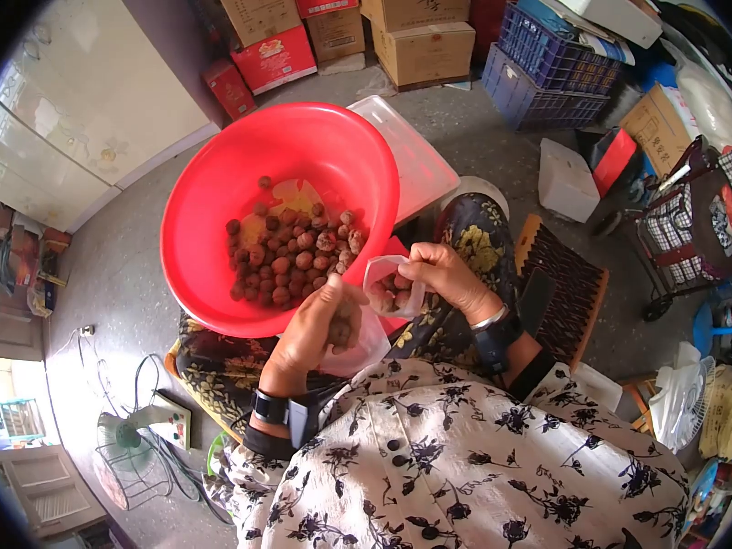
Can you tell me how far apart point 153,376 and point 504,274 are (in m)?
1.349

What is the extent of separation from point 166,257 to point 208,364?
23.9 centimetres

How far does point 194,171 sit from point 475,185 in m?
0.771

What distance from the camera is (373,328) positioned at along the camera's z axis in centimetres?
52.5

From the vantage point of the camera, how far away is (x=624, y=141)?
705mm

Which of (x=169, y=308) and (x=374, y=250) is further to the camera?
(x=169, y=308)

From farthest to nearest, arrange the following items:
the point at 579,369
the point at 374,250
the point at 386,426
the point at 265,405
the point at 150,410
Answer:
the point at 150,410 > the point at 579,369 > the point at 374,250 > the point at 265,405 > the point at 386,426

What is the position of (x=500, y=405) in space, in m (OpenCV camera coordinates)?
(0.135, 0.132, 0.239)

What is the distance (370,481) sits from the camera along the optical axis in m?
0.198

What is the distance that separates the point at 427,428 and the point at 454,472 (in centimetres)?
5.7

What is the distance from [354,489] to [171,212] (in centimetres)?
60.3

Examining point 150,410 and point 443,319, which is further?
point 150,410

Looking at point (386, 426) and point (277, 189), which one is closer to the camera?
point (386, 426)

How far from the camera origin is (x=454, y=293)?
1.178ft

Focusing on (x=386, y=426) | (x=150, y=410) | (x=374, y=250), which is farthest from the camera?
(x=150, y=410)

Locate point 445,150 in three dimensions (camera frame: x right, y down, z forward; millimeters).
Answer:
(297, -477, 973)

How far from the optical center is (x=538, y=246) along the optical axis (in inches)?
22.30

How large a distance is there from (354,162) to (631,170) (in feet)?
4.071

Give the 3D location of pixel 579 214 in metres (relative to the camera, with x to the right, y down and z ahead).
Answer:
(0.736, -0.213, 0.757)

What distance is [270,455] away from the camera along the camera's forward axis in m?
0.282

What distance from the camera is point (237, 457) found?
28.2 cm

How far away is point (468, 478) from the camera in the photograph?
177 mm

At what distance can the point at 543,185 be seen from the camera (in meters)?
0.856
